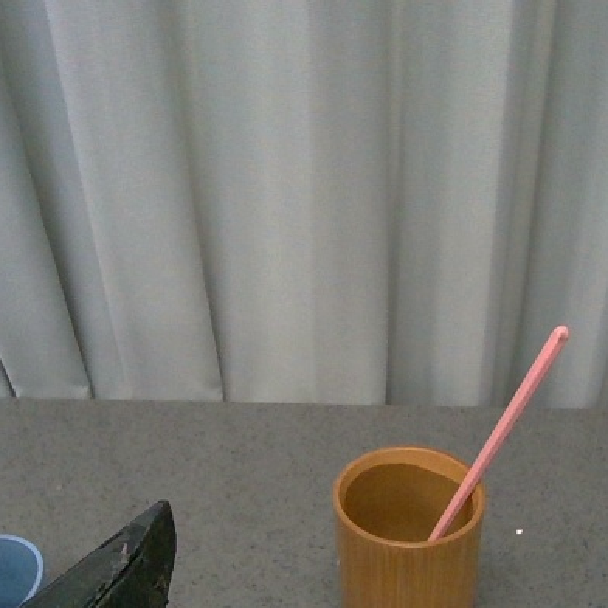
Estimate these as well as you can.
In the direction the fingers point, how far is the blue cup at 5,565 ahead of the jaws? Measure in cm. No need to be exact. 17 cm
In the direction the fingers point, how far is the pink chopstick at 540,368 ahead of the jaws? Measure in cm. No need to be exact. 17 cm
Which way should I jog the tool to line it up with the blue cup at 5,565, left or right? left
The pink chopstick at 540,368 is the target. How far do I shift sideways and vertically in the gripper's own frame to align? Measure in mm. 72 mm right; 69 mm down
